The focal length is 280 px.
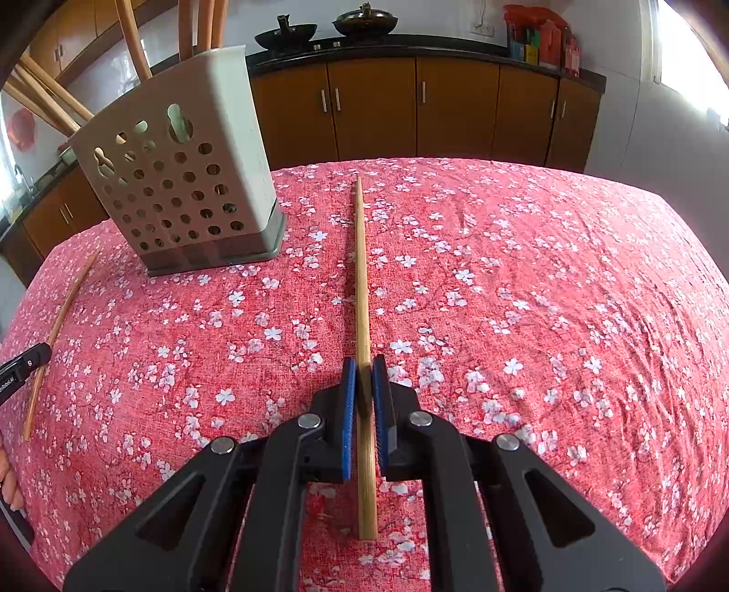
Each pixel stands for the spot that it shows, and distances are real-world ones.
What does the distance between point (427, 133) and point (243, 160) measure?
1.280 m

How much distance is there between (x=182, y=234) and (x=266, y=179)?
0.234 ft

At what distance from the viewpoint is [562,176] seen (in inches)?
10.63

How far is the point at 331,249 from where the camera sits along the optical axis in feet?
0.625

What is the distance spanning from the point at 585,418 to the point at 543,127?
5.314 ft

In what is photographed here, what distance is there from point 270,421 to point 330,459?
0.214ft

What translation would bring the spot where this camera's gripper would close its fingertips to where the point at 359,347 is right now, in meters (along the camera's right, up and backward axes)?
(-0.003, 0.012, -0.005)

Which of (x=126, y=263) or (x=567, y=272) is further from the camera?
(x=126, y=263)

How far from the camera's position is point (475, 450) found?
0.065 metres

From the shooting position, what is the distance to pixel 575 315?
139 millimetres

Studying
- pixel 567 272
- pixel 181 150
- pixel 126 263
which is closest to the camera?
pixel 181 150

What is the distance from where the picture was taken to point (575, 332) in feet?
0.432

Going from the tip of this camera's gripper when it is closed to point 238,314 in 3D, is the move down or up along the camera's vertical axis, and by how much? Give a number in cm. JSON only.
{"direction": "up", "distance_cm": 2.5}

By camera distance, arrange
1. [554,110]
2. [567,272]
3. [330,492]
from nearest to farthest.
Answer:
[330,492]
[567,272]
[554,110]

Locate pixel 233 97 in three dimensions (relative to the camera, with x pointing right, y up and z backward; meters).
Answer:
(-0.070, 0.106, -0.110)

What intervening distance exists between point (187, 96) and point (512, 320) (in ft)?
0.695

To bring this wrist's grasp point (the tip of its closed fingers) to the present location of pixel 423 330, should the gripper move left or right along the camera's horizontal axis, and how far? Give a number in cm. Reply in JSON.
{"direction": "right", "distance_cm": 3.0}

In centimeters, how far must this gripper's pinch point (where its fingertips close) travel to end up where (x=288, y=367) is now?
3.9

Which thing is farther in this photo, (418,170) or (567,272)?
(418,170)

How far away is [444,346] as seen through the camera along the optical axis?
13.6 centimetres

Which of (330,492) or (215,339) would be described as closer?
(330,492)

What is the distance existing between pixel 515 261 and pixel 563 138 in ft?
5.383

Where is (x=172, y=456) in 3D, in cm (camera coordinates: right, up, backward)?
(-9.7, -8.1, -10.1)

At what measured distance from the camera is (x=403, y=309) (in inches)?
6.03

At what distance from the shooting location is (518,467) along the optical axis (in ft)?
0.165

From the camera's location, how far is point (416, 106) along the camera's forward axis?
1.043 metres

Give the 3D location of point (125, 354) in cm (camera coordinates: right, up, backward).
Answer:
(-16.7, -4.1, -14.1)
